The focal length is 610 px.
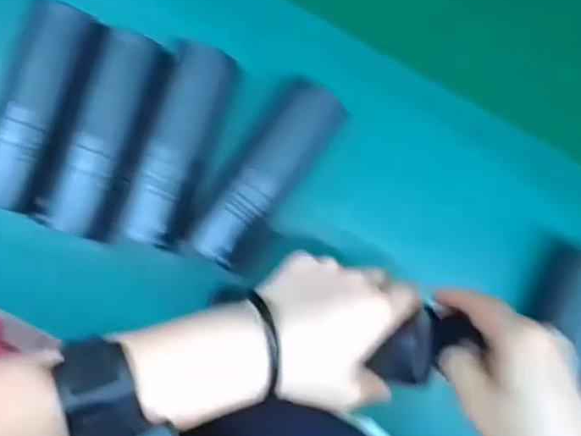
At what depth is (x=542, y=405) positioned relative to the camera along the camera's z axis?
0.336m

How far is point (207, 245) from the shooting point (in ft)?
1.544

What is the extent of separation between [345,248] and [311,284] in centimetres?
23.3

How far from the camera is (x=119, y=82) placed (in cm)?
46.8

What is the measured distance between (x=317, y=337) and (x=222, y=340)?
0.193 ft

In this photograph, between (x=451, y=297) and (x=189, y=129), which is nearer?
(x=451, y=297)

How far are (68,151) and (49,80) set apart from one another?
58 mm

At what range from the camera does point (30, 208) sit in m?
0.458

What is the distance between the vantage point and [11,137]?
1.498 ft

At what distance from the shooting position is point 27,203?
458 millimetres

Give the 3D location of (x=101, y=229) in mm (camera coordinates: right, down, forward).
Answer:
(-147, 9, 471)

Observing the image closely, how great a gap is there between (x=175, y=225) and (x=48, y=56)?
0.165 metres

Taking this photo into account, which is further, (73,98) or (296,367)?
(73,98)

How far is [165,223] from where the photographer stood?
46.9cm

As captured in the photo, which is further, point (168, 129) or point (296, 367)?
point (168, 129)

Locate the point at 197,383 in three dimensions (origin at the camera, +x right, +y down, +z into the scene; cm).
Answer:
(-4.9, 8.5, 32.4)

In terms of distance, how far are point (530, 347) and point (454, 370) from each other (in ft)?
0.156

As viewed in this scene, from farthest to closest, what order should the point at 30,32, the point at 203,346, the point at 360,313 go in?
the point at 30,32, the point at 360,313, the point at 203,346

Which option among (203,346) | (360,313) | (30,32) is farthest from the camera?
(30,32)

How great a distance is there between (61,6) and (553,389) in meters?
0.426

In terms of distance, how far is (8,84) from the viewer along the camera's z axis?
1.494 ft

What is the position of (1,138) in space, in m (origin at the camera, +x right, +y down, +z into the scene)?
(-0.220, -0.061, 0.455)

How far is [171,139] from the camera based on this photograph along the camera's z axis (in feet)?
1.561
